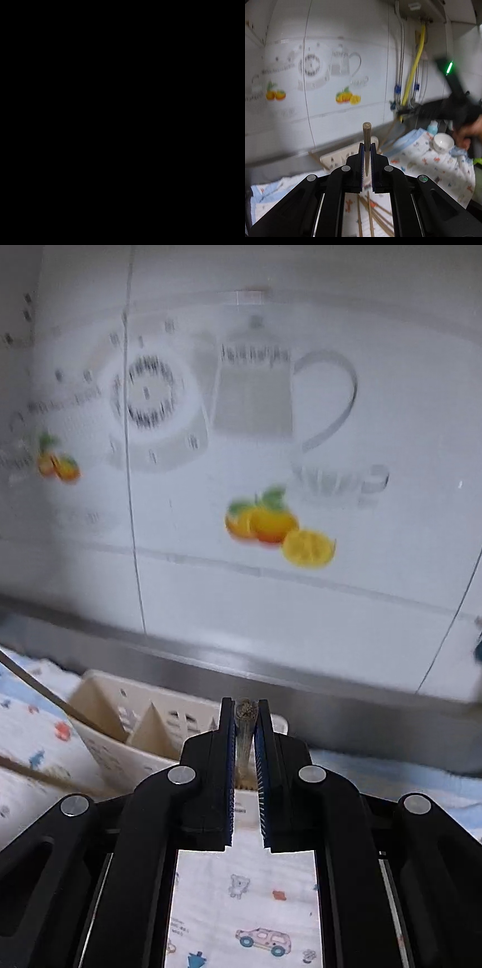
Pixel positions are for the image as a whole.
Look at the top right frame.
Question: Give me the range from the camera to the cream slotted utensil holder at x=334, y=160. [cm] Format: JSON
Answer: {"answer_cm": 31}

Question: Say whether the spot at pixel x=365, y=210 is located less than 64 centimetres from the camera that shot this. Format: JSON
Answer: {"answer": true}

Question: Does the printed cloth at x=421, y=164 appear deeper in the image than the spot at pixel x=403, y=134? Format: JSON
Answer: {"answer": false}

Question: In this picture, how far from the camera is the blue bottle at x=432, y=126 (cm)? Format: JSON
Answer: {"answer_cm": 56}

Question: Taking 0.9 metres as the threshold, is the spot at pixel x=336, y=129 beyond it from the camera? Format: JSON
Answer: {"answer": false}

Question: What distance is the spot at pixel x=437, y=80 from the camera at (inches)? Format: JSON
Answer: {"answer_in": 21}

